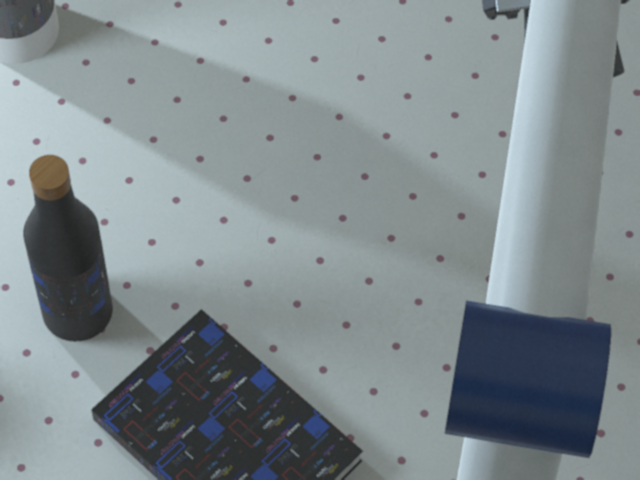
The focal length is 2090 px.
How far into the scene is pixel [8, 56], counting from the camera?
1.87 metres
How much distance lies between pixel [358, 358] and the bottle @ [66, 255], point to point?
0.27 metres
What's the depth of the bottle @ [66, 255] in this frame?
1.62 metres
Estimate the true distance between pixel [8, 56] and the book @ [220, 415].
0.41 metres
distance from camera to pixel [445, 381]?
1.73 metres
What's the distance to pixel [141, 6] from the camera position?
1.91 metres
